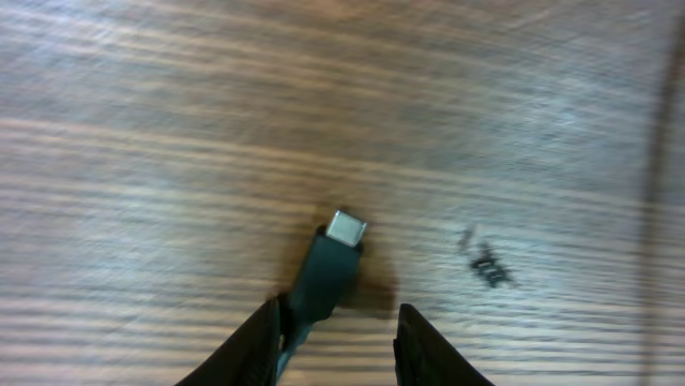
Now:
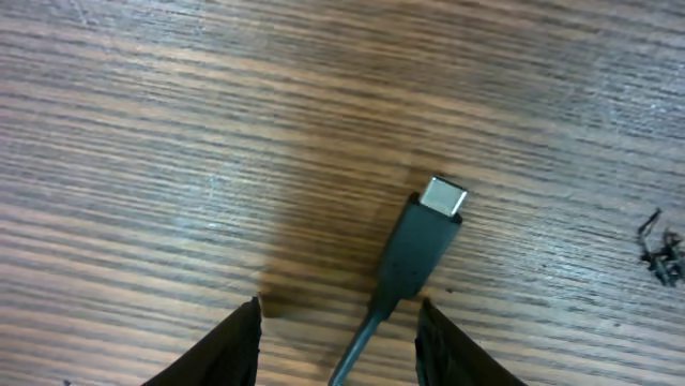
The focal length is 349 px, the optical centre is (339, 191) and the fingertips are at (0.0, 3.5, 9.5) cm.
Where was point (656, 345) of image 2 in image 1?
[503, 338]
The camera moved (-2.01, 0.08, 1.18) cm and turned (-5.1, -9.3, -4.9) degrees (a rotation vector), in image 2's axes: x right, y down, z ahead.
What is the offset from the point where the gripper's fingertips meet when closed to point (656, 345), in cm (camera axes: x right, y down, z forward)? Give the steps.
Match in image 1: (503, 338)
Lens distortion: small
With the camera's turn undone = (503, 338) rotated by (5.1, 9.3, 4.9) degrees = (558, 331)
Shift in x = 558 - 656 = -98 px
Pixels from centre = 558 - 339 = 219 px
Depth = (focal length * move right - pixels from centre * move ahead) / shift = (349 * (-2.01) - 219 * 1.18) / (-98) = (-701.49 - 258.42) / (-98) = -959.91 / (-98) = 9.8 cm
Right of the camera = (x - centre x) * depth / focal length = (656 - 339) * 9.8 / 349 = 8.9 cm
Down from the camera = (y - centre y) * depth / focal length = (345 - 191) * 9.8 / 349 = 4.3 cm
Offset = (right, down, depth) - fingertips = (8.9, 4.3, 9.8) - (0.0, 3.5, 9.5) = (8.9, 0.8, 0.3) cm
Between the fingers? no
